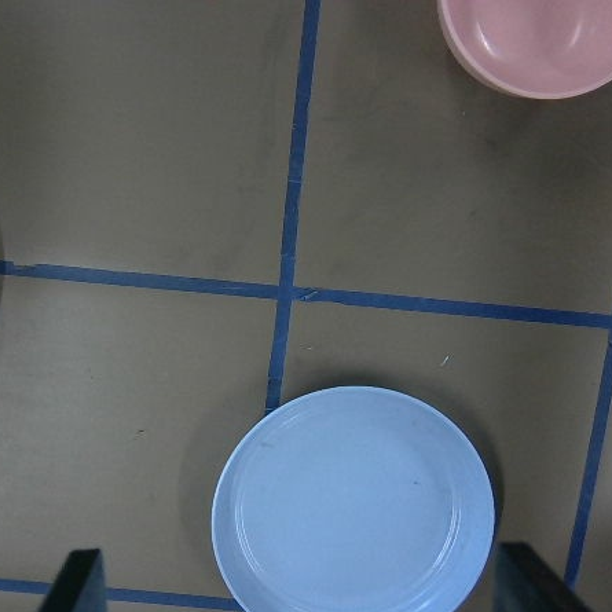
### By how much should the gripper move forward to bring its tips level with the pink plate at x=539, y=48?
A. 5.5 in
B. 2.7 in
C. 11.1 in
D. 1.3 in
C

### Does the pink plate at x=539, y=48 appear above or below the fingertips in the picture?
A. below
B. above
B

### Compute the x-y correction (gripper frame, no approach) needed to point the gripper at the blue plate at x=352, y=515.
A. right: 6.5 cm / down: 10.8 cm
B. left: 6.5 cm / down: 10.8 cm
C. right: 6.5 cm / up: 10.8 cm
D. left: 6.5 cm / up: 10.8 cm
A

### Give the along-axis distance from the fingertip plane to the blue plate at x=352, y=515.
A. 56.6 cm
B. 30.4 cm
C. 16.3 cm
B

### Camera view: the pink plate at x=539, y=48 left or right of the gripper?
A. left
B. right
B

